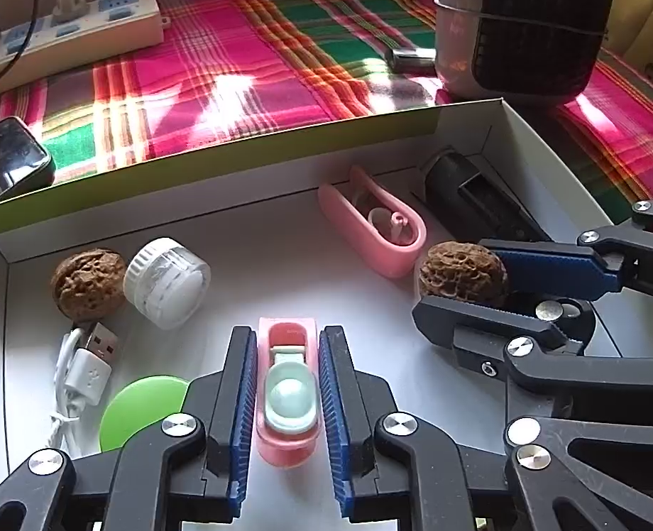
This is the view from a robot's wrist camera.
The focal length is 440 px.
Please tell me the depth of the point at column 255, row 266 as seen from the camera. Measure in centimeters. 16.6 centimeters.
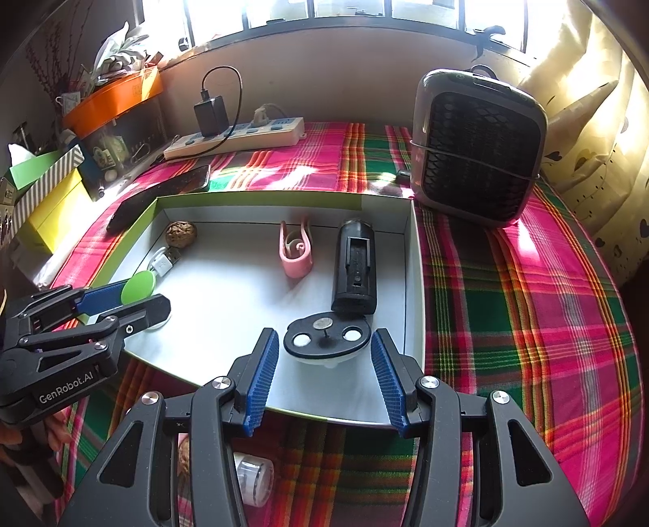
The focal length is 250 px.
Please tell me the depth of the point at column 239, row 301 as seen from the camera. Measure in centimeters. 16.5 centimeters.
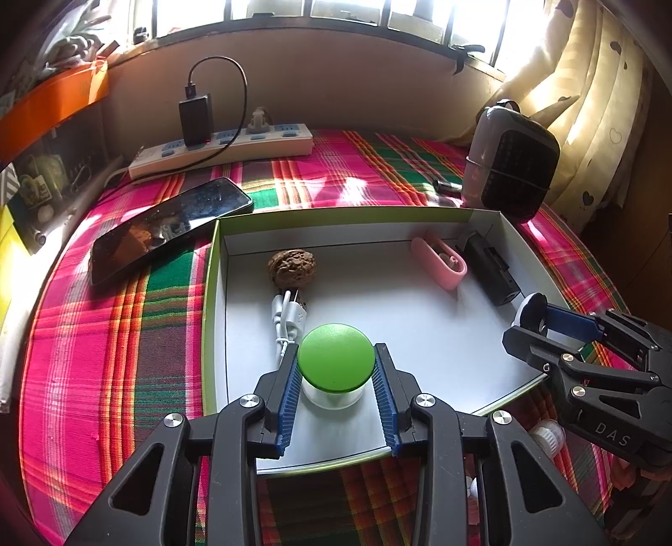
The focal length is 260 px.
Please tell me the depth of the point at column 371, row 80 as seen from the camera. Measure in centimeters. 36.1 centimeters.
